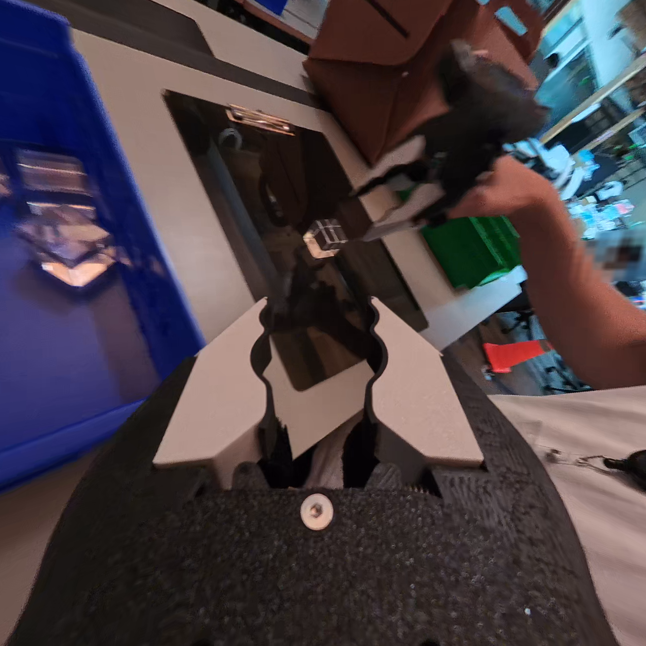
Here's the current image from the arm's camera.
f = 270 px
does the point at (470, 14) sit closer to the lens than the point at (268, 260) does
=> no
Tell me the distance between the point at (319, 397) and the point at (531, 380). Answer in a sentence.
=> The distance from the point at (319, 397) to the point at (531, 380) is 139.2 inches.
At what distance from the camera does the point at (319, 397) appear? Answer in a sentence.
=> In camera coordinates, the point at (319, 397) has a depth of 11.9 inches.
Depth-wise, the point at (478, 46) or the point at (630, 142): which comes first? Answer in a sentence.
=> From the camera's viewpoint, the closer of the point at (478, 46) and the point at (630, 142) is the point at (478, 46).
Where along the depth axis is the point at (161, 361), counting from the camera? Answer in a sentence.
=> From where the picture was taken, the point at (161, 361) is about 8.6 inches away.
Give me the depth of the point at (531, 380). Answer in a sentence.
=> From the viewpoint of this photo, the point at (531, 380) is 116.4 inches away.
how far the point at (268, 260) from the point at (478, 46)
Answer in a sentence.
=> From the point at (268, 260) to the point at (478, 46) it is 18.7 inches.
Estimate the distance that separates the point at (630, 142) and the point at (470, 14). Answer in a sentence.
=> The distance from the point at (630, 142) to the point at (470, 14) is 249.3 inches.
